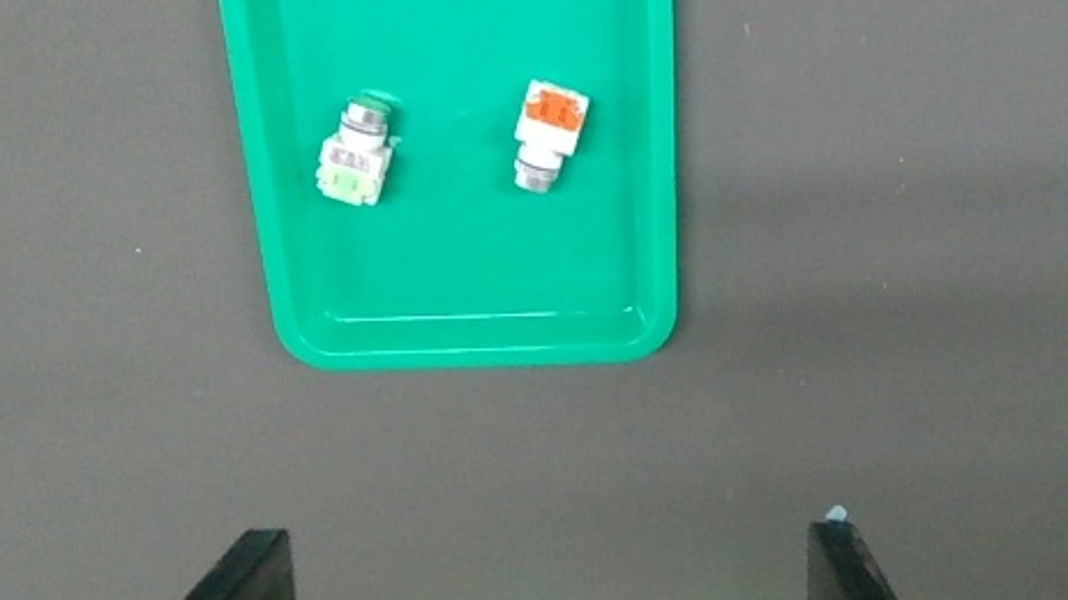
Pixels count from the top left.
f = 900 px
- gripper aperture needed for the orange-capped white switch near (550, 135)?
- 1.5 in
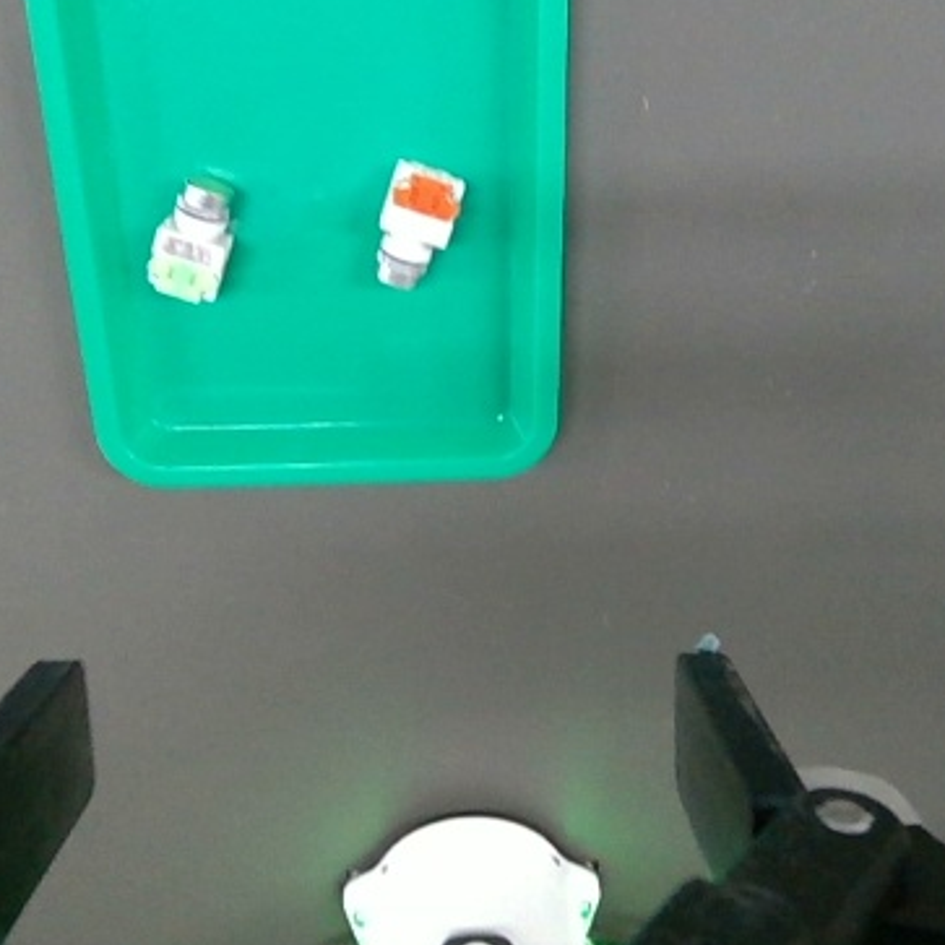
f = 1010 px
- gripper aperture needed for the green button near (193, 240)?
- 1.6 in
